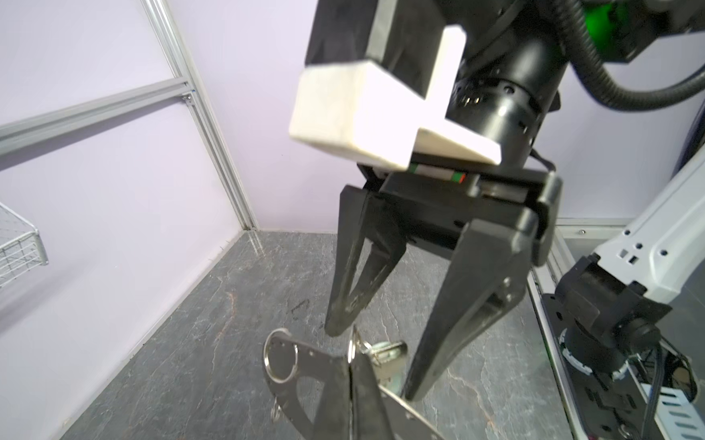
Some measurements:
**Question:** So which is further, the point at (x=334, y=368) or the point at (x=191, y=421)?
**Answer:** the point at (x=191, y=421)

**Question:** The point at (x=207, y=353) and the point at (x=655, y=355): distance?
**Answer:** 26 inches

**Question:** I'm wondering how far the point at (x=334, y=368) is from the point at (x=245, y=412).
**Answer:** 16 inches

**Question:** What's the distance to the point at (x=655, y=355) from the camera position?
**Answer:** 14 inches

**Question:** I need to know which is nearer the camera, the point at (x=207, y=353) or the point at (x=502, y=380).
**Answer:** the point at (x=502, y=380)

